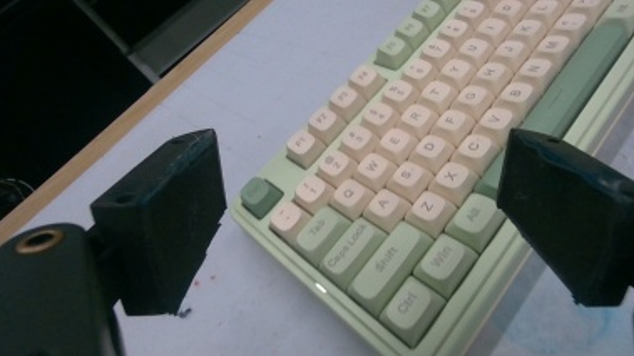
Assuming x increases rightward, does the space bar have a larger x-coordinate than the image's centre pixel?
yes
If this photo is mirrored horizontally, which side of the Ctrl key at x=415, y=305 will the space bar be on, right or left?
left
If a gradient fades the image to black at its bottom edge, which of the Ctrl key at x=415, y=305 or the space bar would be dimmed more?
the Ctrl key
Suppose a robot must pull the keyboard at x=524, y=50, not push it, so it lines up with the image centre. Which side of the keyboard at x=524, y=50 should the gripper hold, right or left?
left
